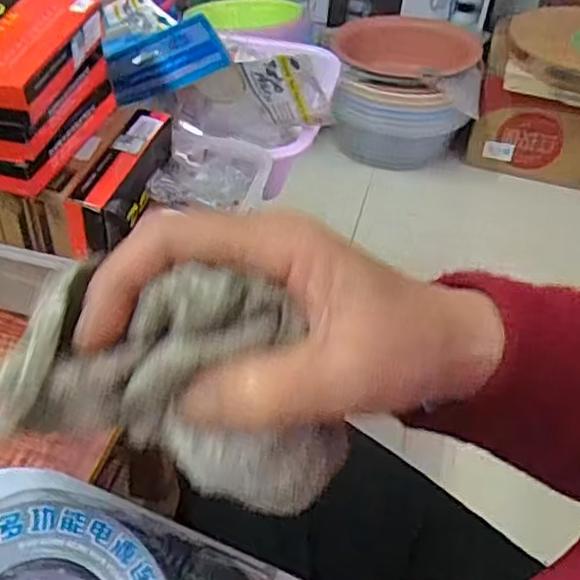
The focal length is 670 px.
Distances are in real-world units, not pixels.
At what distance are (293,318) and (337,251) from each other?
30 mm

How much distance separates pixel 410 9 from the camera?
5.204ft

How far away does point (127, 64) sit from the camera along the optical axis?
547 millimetres

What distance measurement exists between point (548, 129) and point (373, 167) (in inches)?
14.93

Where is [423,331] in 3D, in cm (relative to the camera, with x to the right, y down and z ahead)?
(4.3, 1.3, 21.9)

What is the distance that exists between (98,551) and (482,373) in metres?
0.150

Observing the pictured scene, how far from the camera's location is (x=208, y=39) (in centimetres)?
51.5

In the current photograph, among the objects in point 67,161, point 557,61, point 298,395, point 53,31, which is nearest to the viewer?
point 298,395

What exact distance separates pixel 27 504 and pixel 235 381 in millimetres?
103

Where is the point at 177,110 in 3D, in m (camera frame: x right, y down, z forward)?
(-0.101, -0.161, 0.584)

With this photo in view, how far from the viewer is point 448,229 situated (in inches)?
62.04

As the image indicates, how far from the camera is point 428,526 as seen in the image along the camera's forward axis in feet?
1.657

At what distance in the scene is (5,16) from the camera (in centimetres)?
45.3

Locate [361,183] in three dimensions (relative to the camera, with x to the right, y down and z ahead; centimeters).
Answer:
(16.5, -24.8, 155.0)

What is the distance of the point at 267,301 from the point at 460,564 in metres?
0.379

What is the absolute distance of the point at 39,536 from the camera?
0.233 meters

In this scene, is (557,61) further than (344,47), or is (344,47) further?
(344,47)

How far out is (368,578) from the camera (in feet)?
1.652

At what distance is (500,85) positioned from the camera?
1372 millimetres

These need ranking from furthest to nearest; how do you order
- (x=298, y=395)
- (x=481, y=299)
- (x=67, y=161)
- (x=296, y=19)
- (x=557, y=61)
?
(x=296, y=19) > (x=557, y=61) > (x=67, y=161) > (x=481, y=299) > (x=298, y=395)

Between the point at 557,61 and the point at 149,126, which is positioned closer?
the point at 149,126

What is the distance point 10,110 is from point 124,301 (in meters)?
0.281

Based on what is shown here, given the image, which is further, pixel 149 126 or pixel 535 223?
pixel 535 223
